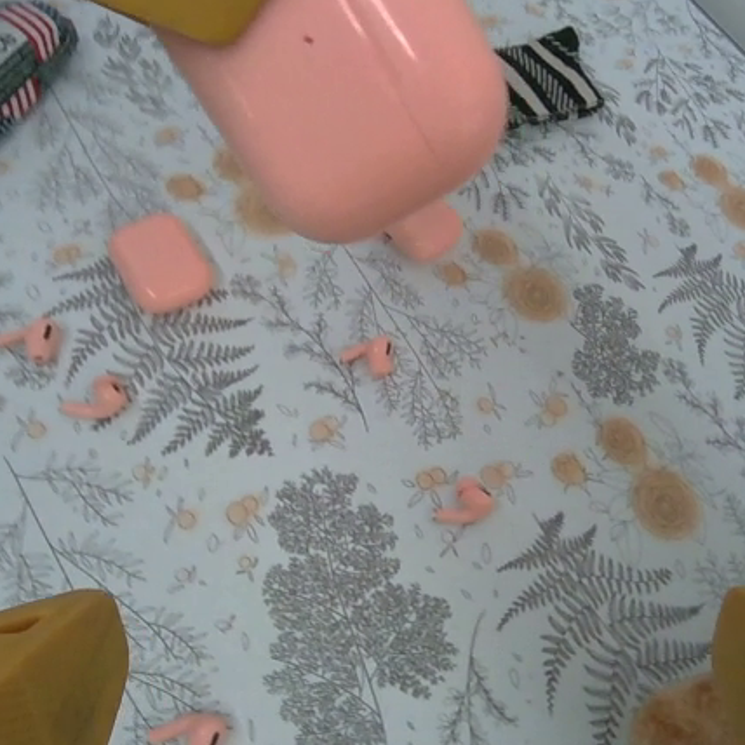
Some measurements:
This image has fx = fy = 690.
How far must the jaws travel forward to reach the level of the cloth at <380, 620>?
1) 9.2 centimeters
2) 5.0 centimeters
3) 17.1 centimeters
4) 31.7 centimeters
3
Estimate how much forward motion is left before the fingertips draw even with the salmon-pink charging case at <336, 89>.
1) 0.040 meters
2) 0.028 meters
1
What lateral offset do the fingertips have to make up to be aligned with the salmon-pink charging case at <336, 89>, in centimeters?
Left: 1.2 centimeters
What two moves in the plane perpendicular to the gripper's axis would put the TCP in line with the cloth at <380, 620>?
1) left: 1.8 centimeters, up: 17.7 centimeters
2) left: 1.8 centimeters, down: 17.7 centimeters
2
